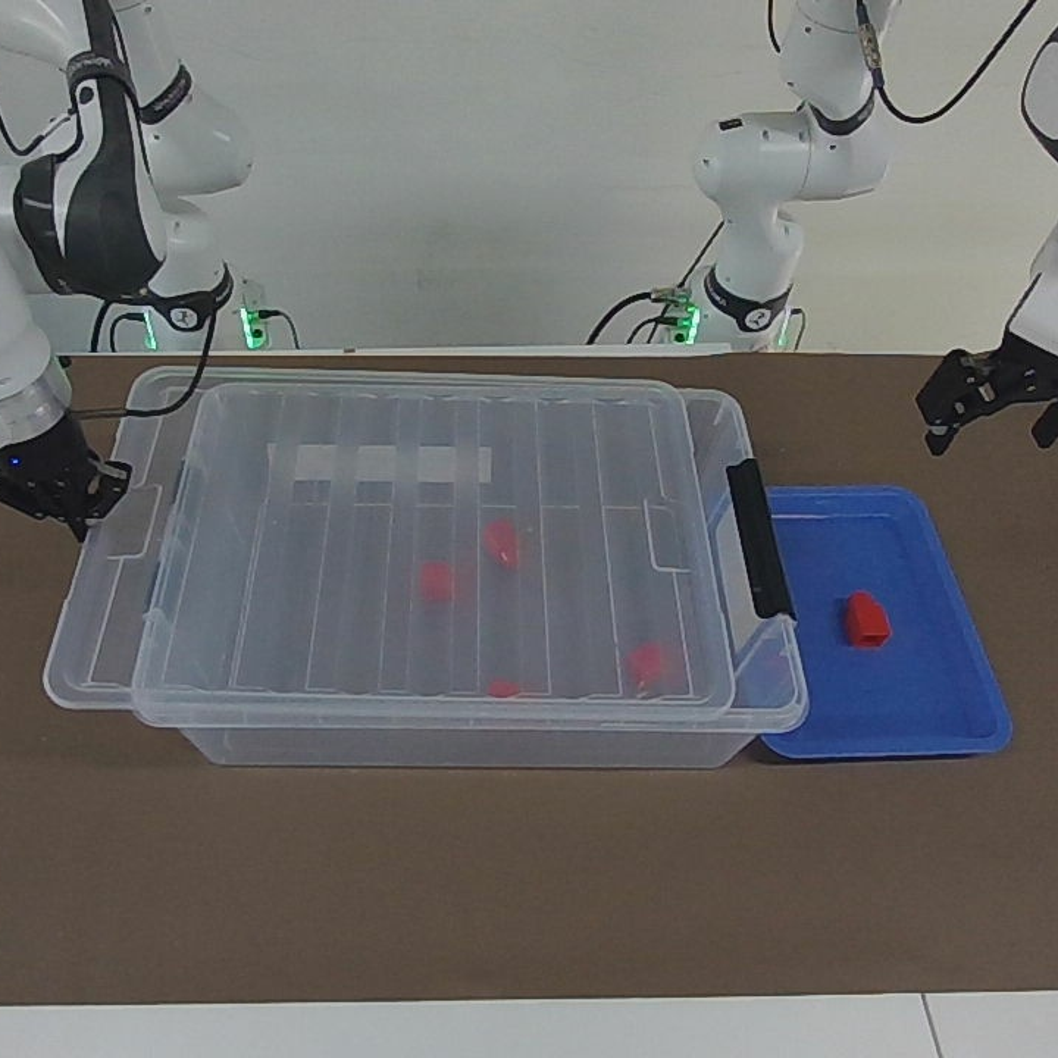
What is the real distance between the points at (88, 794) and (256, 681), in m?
0.26
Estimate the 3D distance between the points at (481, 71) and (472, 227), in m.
0.32
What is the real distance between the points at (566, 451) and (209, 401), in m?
0.38
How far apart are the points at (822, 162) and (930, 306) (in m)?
1.10
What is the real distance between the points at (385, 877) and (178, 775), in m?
0.23
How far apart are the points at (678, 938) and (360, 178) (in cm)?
143.3
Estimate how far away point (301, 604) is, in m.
0.81
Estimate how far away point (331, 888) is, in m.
0.84
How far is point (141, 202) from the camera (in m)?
0.66
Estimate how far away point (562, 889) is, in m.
0.84
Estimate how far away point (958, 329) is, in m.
2.10
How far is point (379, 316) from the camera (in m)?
1.99
